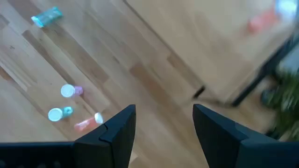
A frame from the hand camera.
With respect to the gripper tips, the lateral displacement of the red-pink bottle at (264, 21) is 18 centimetres to the right.
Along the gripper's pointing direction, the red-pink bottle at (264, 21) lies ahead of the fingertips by 19 centimetres.
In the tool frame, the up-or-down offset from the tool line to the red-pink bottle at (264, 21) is 7 centimetres up.
